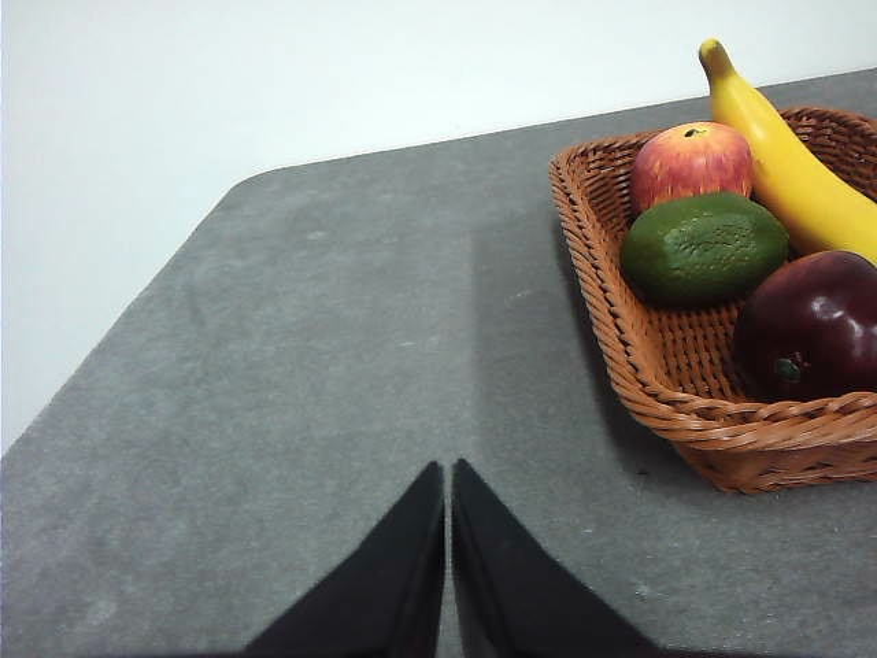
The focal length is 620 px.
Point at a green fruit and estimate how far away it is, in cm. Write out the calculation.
Position in the image: (705, 247)
Edges: (694, 196), (714, 302)
Span in pixels = √((714 − 694)² + (302 − 196)²) = 108 px
Real span ≈ 5.6 cm
Depth = focal length × real span / span in pixels = 620 × 5.6 / 108 = 32.1 cm
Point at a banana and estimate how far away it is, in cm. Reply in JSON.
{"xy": [826, 215], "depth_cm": 32.3}
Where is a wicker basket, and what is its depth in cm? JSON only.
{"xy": [789, 448], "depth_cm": 19.3}
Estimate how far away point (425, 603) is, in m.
0.095
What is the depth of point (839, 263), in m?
0.247
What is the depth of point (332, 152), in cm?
72.2
